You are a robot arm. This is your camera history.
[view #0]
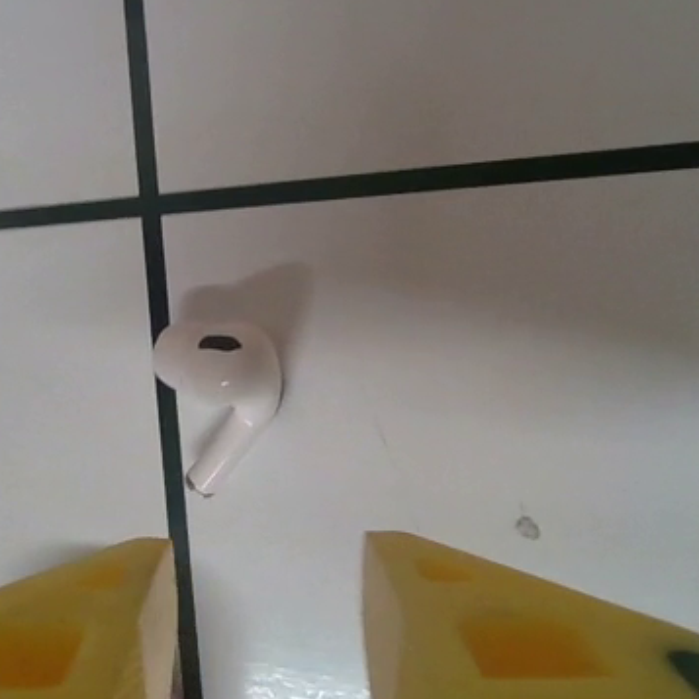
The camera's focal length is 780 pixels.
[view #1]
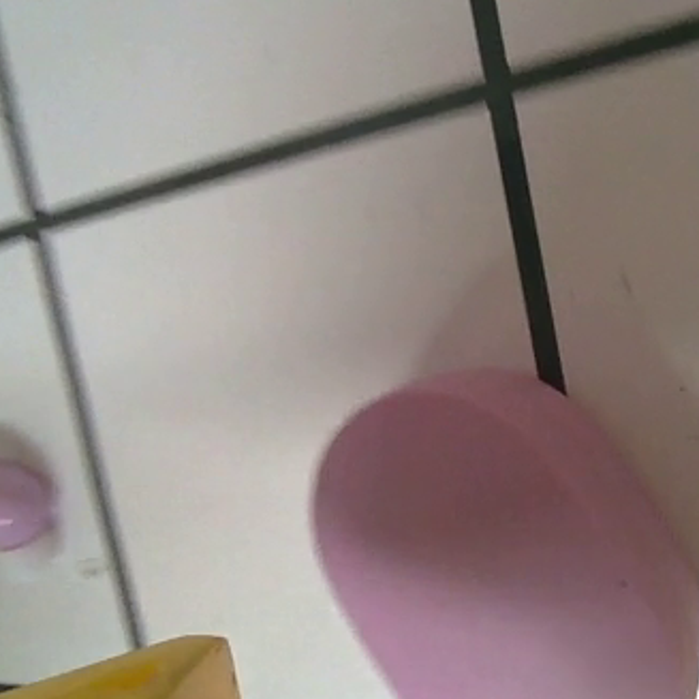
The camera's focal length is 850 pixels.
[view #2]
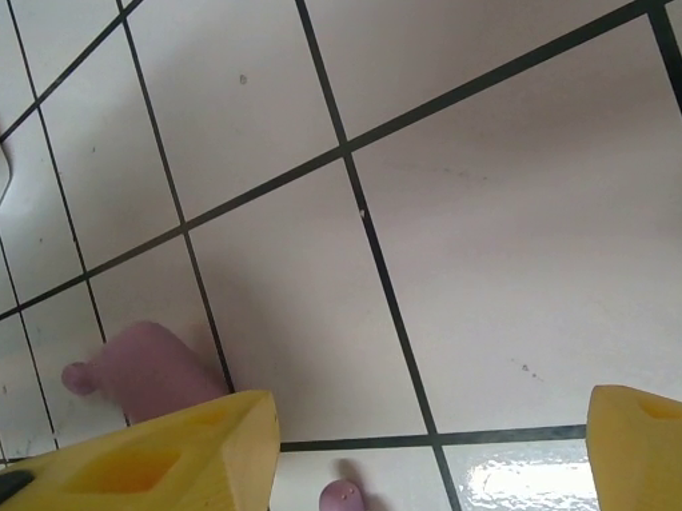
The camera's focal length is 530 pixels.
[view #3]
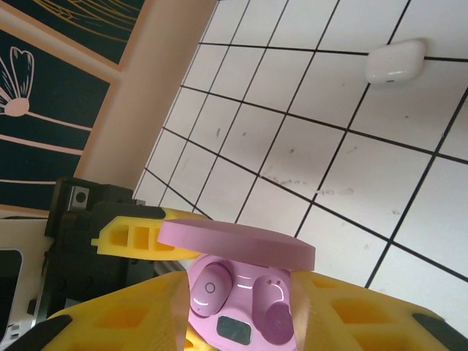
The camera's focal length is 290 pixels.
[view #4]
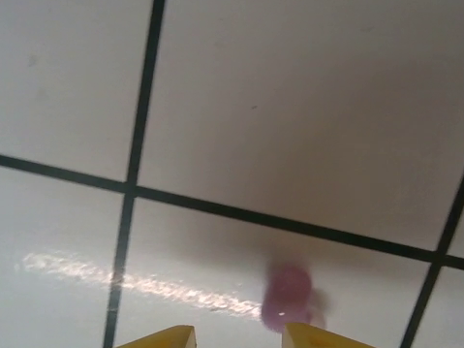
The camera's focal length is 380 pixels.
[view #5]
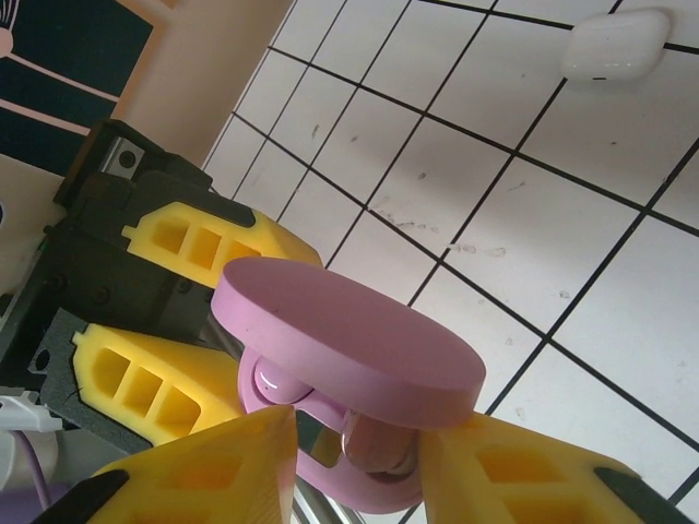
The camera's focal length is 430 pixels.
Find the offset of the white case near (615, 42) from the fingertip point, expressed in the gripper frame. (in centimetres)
Right: 17.3 cm, up: 7.9 cm, forward: 25.1 cm
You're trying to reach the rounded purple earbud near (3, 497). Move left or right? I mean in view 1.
Left
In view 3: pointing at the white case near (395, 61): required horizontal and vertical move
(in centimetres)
Right: 17.8 cm, up: 4.6 cm
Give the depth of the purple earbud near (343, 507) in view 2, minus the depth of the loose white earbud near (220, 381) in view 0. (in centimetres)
5.2 cm
